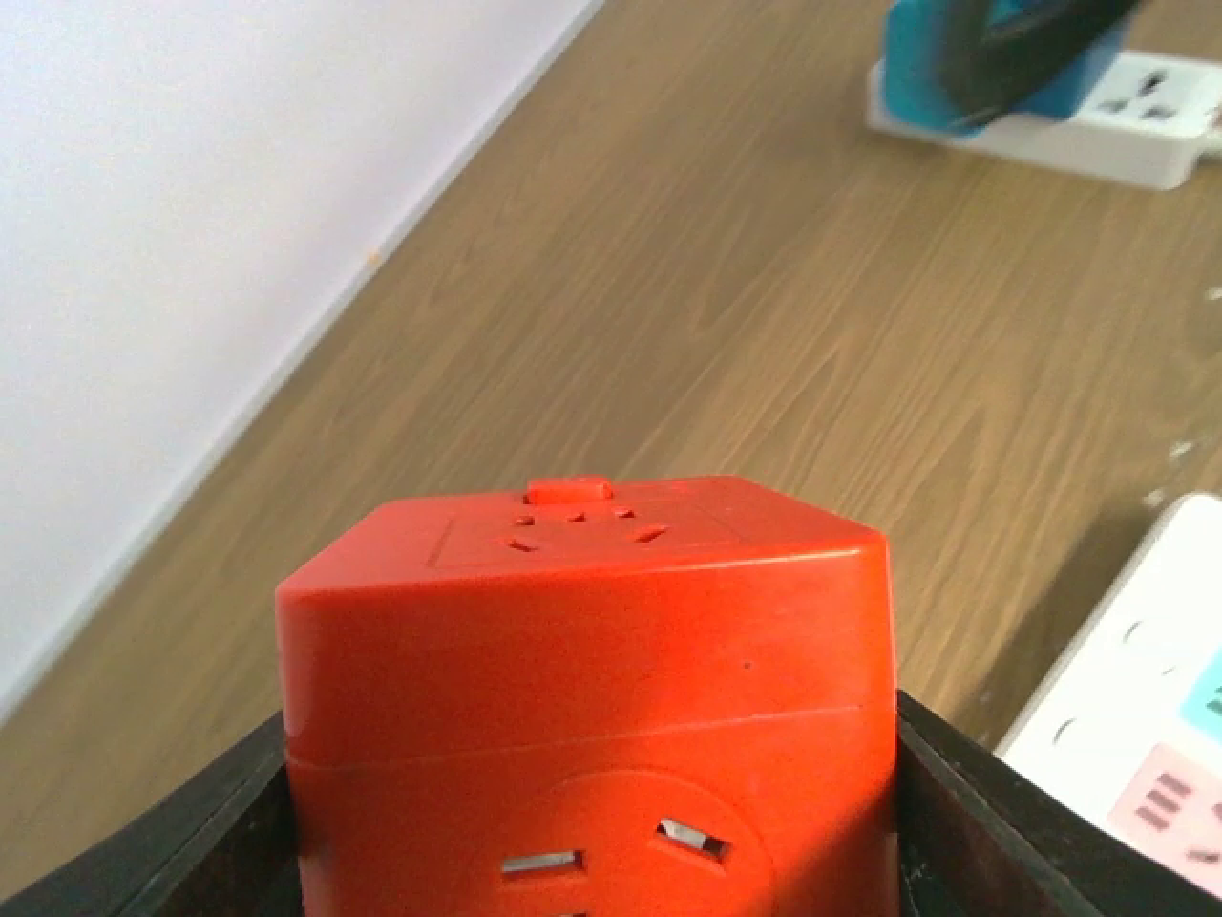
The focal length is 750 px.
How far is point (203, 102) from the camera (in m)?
0.37
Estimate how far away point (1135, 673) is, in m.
0.24
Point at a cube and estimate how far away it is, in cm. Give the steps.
Pixel: (592, 669)
Endpoints: (283, 696), (896, 696)
Size in the image = 896 − 283 = 613 px
True size ≈ 5.7 cm
Distance from the camera = focal length × true size ÷ size in the image = 750 × 5.7 ÷ 613 = 7.0 cm
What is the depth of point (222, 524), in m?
0.43
